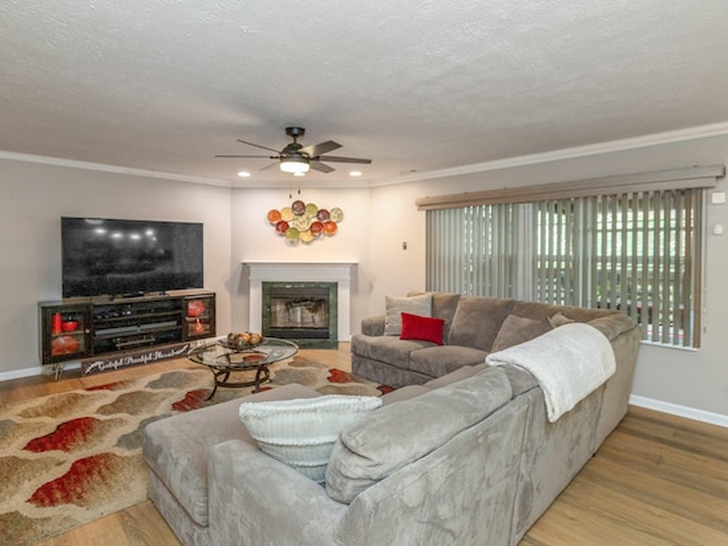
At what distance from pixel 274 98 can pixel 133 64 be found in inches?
35.1

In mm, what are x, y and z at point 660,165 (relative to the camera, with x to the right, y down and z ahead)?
(2680, -975, 3916)

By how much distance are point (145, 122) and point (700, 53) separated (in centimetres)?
373

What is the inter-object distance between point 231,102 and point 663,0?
2451 millimetres

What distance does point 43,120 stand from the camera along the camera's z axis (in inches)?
127

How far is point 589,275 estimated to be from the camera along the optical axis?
435 centimetres

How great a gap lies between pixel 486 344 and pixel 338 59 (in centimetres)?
305

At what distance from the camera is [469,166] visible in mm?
5236

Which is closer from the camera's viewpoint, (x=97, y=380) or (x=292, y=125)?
(x=292, y=125)

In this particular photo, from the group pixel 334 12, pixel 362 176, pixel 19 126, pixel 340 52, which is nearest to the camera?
pixel 334 12

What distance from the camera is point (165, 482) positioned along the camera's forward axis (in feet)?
6.77

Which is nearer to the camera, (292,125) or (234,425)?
(234,425)

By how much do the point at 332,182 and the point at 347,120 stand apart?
9.67 ft

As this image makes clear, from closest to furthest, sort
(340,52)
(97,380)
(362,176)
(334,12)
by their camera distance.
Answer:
(334,12) < (340,52) < (97,380) < (362,176)

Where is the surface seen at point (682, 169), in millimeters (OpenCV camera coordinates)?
(2725, -891, 3725)

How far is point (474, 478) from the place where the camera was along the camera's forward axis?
5.24ft

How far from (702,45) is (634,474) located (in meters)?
2.56

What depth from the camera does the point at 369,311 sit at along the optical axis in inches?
256

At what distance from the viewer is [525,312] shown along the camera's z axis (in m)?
4.20

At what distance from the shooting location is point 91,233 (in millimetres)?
4709

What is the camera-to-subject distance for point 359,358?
4597mm

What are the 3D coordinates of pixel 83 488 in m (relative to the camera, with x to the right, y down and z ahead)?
(-1.68, 1.29, 2.40)

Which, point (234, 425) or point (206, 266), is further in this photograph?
point (206, 266)
